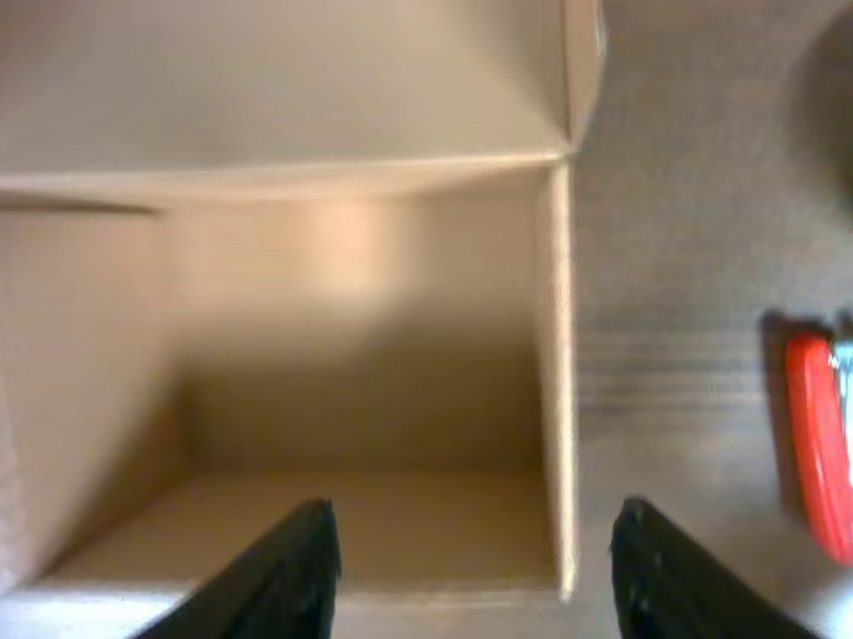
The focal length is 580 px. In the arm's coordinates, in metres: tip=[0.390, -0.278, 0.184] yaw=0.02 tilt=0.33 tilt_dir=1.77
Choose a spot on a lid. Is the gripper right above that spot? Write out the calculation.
Lid: pixel (80, 86)
Going straight down, the gripper lands at: (506, 338)
Offset right in the picture: about -0.137 m
Offset up in the picture: about 0.096 m
Picture right, in the arm's axes = (cos(yaw), sin(yaw)) = (cos(0.02), sin(0.02)) = (1.000, 0.020)
Picture up, in the arm's axes = (-sin(yaw), cos(yaw)) = (-0.020, 1.000)
Move = offset right * picture right + offset up * picture up = -0.137 * (1.000, 0.020) + 0.096 * (-0.020, 1.000) = (-0.139, 0.093) m
Target = tip + move = (0.390, -0.278) + (-0.139, 0.093) = (0.251, -0.185) m
Distance to move = sqrt((-0.139)^2 + 0.093^2) = 0.167 m
Lined up (within 0.02 m)? 0.167 >= 0.02, so no
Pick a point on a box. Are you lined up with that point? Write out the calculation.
Box: pixel (242, 212)
Going straight down, the gripper lands at: (506, 338)
Offset right in the picture: about -0.130 m
Offset up in the picture: about 0.060 m
Picture right, in the arm's axes = (cos(yaw), sin(yaw)) = (cos(0.02), sin(0.02)) = (1.000, 0.020)
Picture up, in the arm's axes = (-sin(yaw), cos(yaw)) = (-0.020, 1.000)
Move = offset right * picture right + offset up * picture up = -0.130 * (1.000, 0.020) + 0.060 * (-0.020, 1.000) = (-0.131, 0.057) m
Target = tip + move = (0.390, -0.278) + (-0.131, 0.057) = (0.259, -0.221) m
Distance to move = sqrt((-0.131)^2 + 0.057^2) = 0.143 m
Lined up (within 0.02 m)? 0.143 >= 0.02, so no
